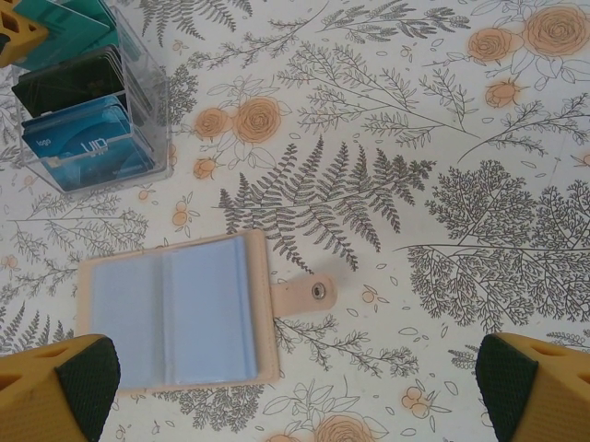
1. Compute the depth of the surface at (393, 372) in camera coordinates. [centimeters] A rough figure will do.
22 centimetres
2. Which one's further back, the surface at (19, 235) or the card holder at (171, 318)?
the surface at (19, 235)
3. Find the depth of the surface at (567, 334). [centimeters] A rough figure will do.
20 centimetres
